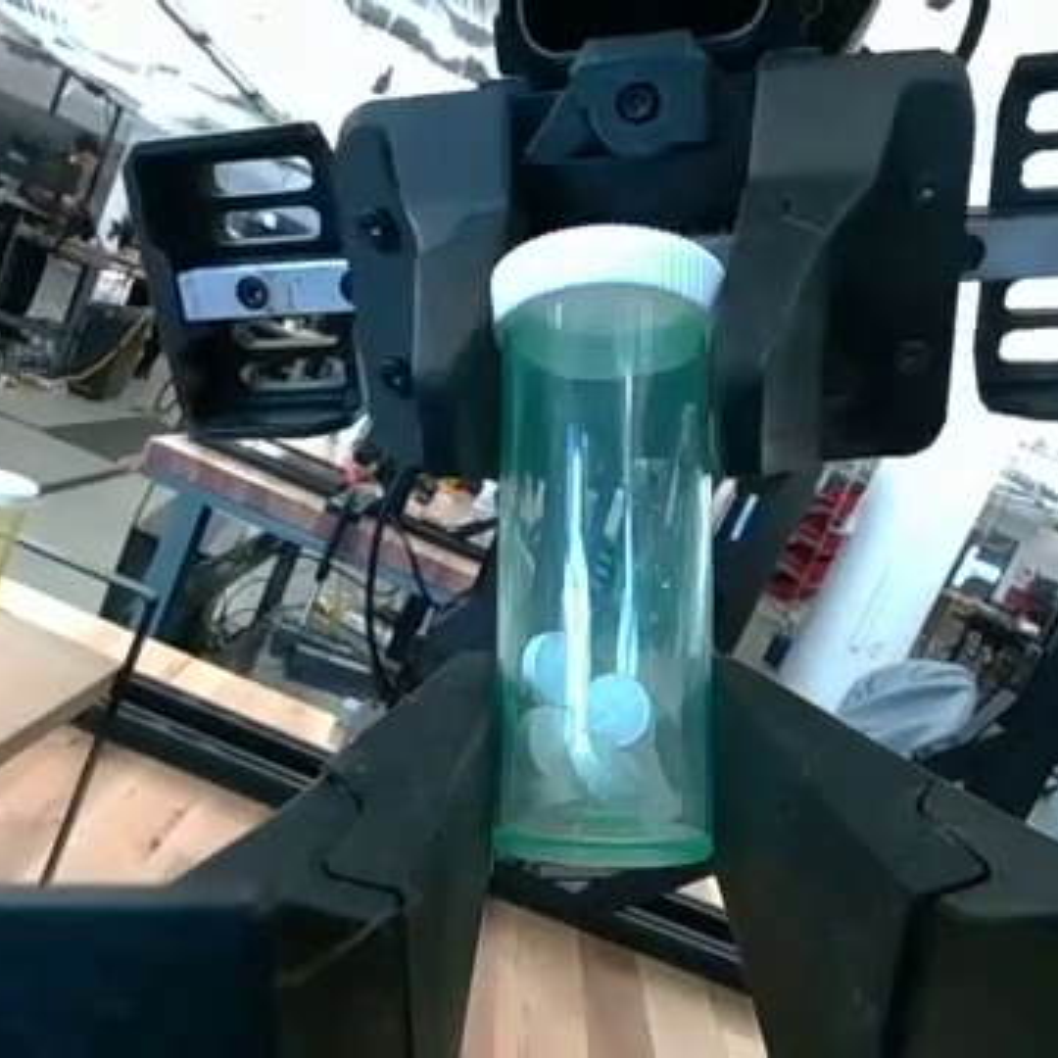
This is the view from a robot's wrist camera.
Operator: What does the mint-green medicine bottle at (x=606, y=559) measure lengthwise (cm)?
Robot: 7.0 centimetres
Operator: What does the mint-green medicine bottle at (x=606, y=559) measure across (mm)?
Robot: 24 millimetres
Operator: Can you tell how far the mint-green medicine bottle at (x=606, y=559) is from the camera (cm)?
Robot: 10.5 centimetres
